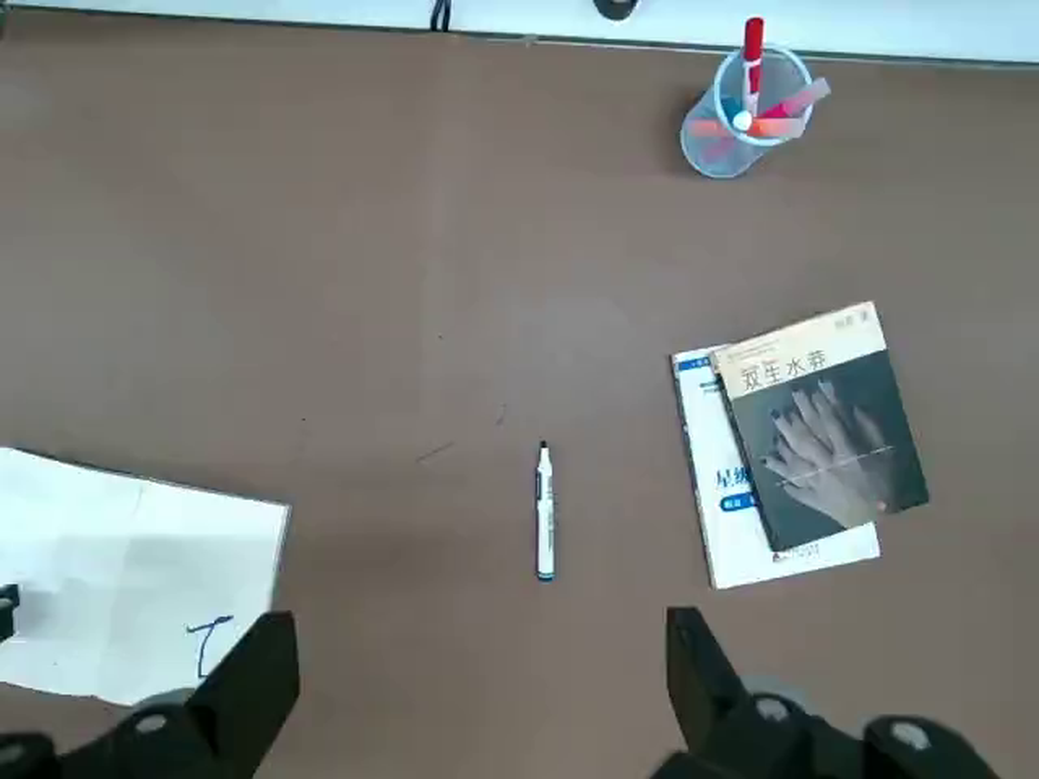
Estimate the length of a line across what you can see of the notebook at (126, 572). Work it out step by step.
Physical size ≈ 20.7 cm
Opposite edges: (101, 696), (145, 480)
Apparent size = sqrt((145 - 101)^2 + (696 - 480)^2) = 220 px
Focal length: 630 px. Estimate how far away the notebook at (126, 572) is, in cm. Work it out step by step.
Distance from the camera = focal length * physical size / apparent size = 630 * 20.7 / 220 = 59.3 cm
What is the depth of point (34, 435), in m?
0.601
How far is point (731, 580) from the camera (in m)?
0.625
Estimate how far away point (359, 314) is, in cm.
61.9
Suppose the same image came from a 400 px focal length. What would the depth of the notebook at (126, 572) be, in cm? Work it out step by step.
Distance from the camera = focal length * physical size / apparent size = 400 * 20.7 / 220 = 37.6 cm
